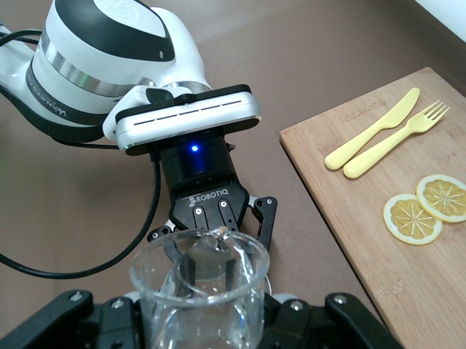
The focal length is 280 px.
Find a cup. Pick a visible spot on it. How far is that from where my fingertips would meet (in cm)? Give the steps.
Where the fingertips would meet: pixel (216, 278), depth ≈ 16.4 cm
Cup: pixel (201, 290), depth ≈ 13.9 cm
Forward = object depth - fingertip depth = 13.9 - 16.4 = -2.5 cm
Right of the fingertips ≈ -0.6 cm
Down from the fingertips ≈ -0.3 cm
Straight-line distance = √(forward² + right² + down²) = √((-2.5)² + (-0.6)² + (-0.3)²) = 2.6 cm
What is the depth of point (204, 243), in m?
0.157
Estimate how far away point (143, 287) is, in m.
0.114
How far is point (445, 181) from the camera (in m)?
0.324
